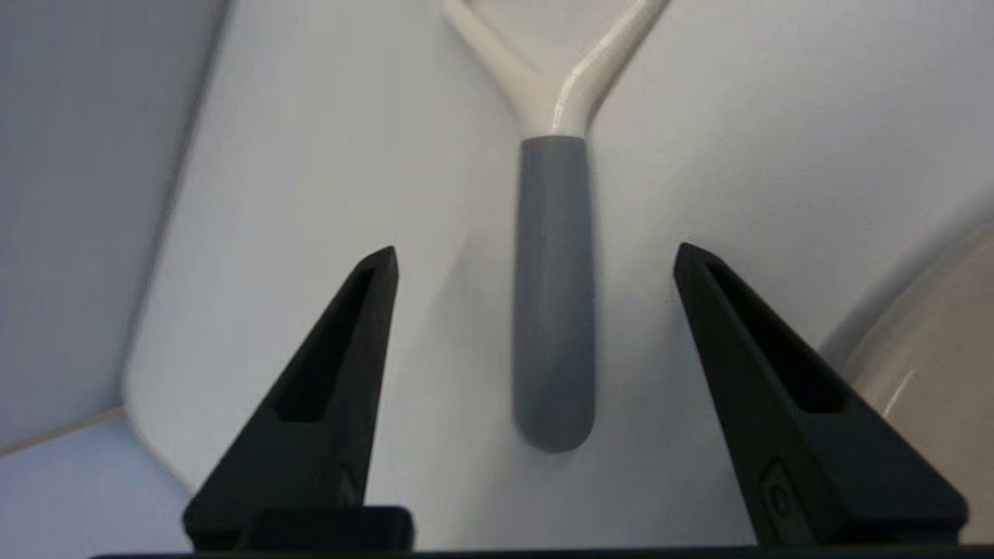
Tip to tip, the handle located at (x=554, y=266) measures about 9 centimetres.
The breadth of the handle located at (x=554, y=266) is about 2 centimetres.
In camera coordinates, the handle located at (x=554, y=266) has a depth of 14 centimetres.
